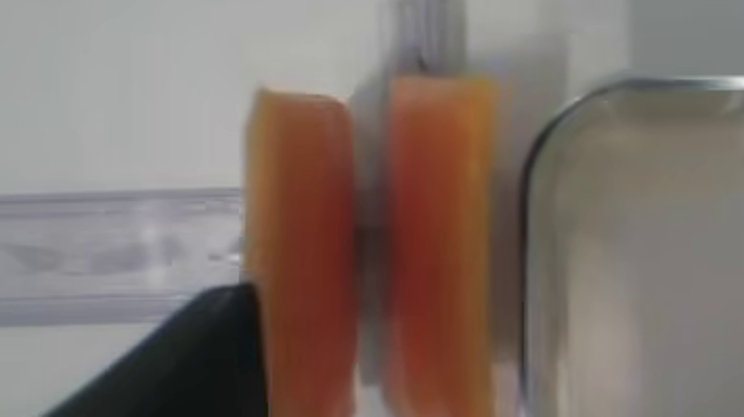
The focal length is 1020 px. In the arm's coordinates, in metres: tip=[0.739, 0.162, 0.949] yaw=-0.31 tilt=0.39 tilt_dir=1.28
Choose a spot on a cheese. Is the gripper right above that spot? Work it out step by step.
Cheese: at (441, 281)
Where the gripper would land: (511, 199)
Gap right in the image ≈ -0.014 m
Gap up in the image ≈ -0.009 m
Image right, in the arm's axes = (cos(yaw), sin(yaw)) = (cos(-0.31), sin(-0.31)) = (0.952, -0.305)
Image up, in the arm's axes = (-sin(yaw), cos(yaw)) = (0.305, 0.952)
Move = gap right × image right + gap up × image up = -0.014 × (0.952, -0.305) + (-0.009) × (0.305, 0.952) = (-0.016, -0.004) m
New position = tip + move = (0.739, 0.162) + (-0.016, -0.004) = (0.723, 0.158) m
Length of the move = √((-0.016)² + (-0.004)²) = 0.016 m
Lined up (within 0.02 m)? 0.016 < 0.02, so yes
